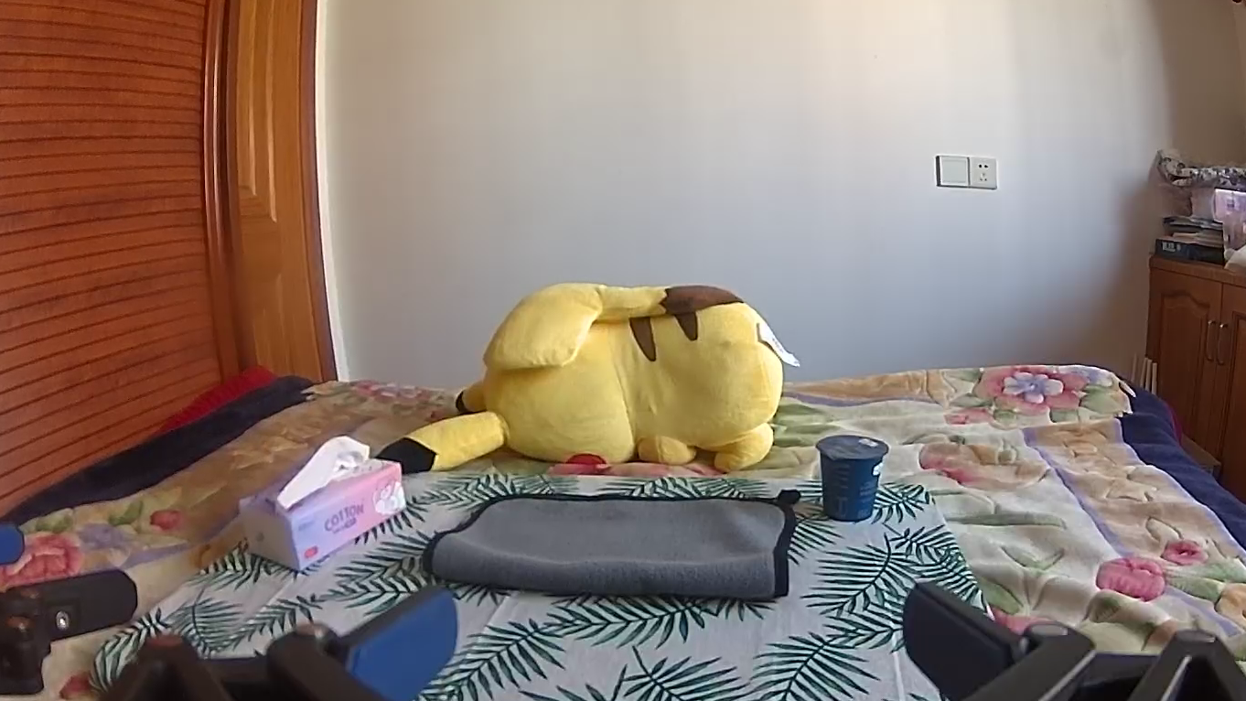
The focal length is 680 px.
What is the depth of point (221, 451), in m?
0.755
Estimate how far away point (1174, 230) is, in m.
1.415
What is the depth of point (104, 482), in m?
0.598
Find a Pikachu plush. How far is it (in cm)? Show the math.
Pixel: (590, 369)
Endpoints: (587, 284), (588, 453)
Size in the image = sqrt((588 - 587)^2 + (453 - 284)^2) = 169 px
Actual size: about 20.7 cm
Depth = focal length * actual size / size in the image = 680 * 20.7 / 169 = 83.3 cm
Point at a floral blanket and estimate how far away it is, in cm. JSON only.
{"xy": [1079, 533], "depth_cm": 56.8}
